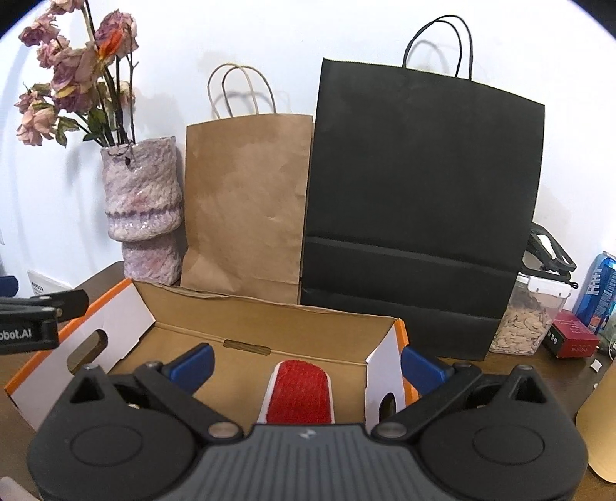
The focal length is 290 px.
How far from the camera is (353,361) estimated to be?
12.21 inches

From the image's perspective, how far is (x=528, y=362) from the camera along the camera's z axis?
304 millimetres

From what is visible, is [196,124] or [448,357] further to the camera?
[196,124]

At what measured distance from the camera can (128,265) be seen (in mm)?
398

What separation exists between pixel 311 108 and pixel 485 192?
25.0 cm

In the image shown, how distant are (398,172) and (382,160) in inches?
0.80

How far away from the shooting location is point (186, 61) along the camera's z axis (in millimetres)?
336

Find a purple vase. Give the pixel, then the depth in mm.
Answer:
(144, 208), 349 mm

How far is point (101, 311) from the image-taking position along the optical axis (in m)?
0.257

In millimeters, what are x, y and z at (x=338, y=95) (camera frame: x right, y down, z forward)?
(29, -183, 244)

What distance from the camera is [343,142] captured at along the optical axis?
0.864 ft

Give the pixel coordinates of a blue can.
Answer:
(598, 292)

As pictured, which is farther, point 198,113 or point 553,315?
point 198,113

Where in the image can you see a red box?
(573, 337)

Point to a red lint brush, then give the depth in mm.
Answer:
(298, 392), 211 mm

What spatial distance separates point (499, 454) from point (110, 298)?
358 millimetres

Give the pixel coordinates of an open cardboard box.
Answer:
(266, 328)

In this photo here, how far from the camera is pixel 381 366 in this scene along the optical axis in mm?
264

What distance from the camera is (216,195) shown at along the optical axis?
14.41 inches

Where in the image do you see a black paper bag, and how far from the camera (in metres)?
(419, 200), 0.268 metres

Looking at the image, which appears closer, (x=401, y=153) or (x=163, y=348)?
(x=401, y=153)

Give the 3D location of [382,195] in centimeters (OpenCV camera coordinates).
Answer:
(7.4, -8.4, 27.5)

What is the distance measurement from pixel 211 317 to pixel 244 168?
189mm
